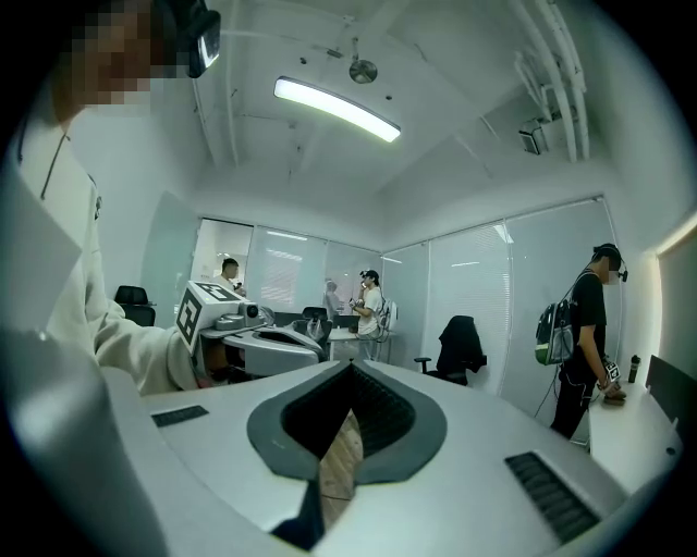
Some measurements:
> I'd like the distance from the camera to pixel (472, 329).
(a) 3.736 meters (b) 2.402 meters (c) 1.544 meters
c
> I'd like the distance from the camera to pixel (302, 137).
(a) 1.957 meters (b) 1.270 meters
a
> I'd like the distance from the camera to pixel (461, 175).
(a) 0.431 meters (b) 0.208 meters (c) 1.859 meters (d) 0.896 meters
c
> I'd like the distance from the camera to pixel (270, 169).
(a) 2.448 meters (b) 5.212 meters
a
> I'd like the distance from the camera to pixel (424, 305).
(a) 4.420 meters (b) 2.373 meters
b
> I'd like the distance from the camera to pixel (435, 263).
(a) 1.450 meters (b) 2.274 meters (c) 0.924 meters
b
